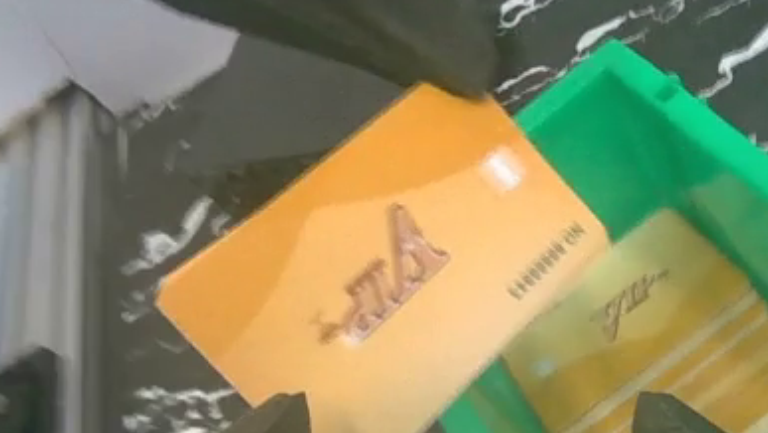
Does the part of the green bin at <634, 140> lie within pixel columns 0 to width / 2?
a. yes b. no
b
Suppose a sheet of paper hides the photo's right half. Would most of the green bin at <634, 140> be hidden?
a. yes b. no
a
